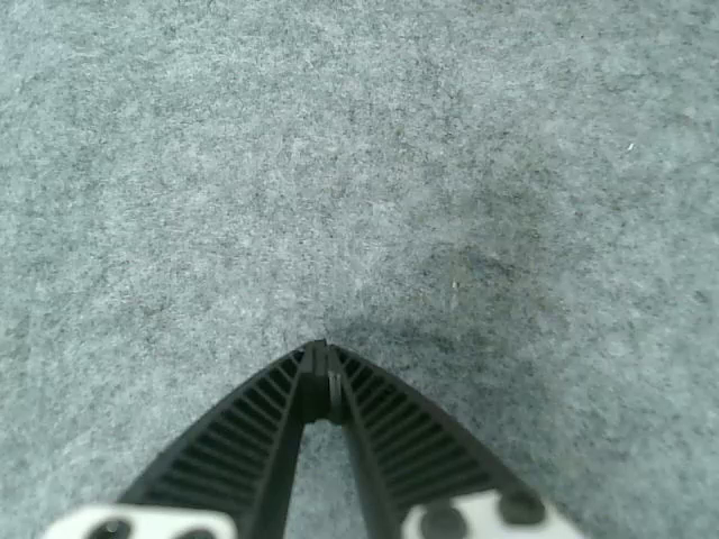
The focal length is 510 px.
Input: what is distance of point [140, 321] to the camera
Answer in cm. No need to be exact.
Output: approx. 17 centimeters
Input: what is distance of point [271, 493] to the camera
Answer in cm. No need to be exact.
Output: approx. 9 centimeters
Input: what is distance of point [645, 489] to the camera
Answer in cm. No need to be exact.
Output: approx. 15 centimeters
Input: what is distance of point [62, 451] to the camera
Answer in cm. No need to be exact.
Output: approx. 15 centimeters
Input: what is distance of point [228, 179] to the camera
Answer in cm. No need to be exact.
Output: approx. 18 centimeters
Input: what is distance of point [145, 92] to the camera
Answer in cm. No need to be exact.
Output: approx. 20 centimeters
